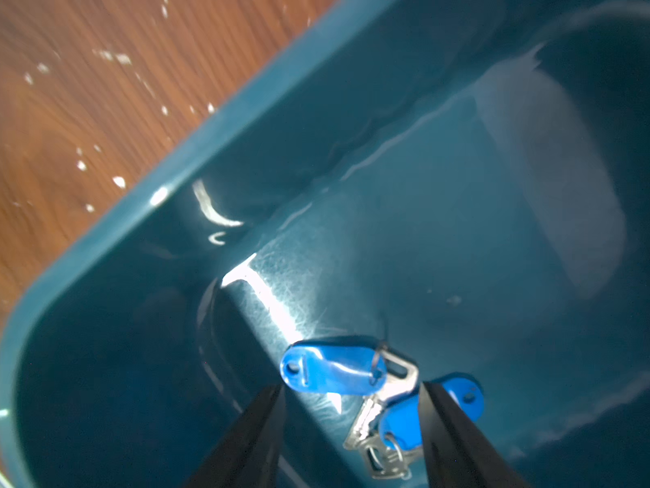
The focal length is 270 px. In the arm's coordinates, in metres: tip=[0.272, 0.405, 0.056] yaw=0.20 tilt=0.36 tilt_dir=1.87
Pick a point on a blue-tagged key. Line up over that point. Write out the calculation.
Blue-tagged key: at (318, 368)
Going straight down, the gripper lands at: (355, 362)
Offset right in the image ≈ -0.016 m
Offset up in the image ≈ -0.004 m
Image right, in the arm's axes = (cos(yaw), sin(yaw)) = (cos(0.20), sin(0.20)) = (0.980, 0.199)
Image up, in the arm's axes = (-sin(yaw), cos(yaw)) = (-0.199, 0.980)
Move = offset right · image right + offset up · image up = -0.016 · (0.980, 0.199) + (-0.004) · (-0.199, 0.980) = (-0.015, -0.007) m
Target = tip + move = (0.272, 0.405) + (-0.015, -0.007) = (0.257, 0.398) m
Distance to move = √((-0.015)² + (-0.007)²) = 0.017 m
Lined up already (within 0.02 m)? 0.017 < 0.02, so yes
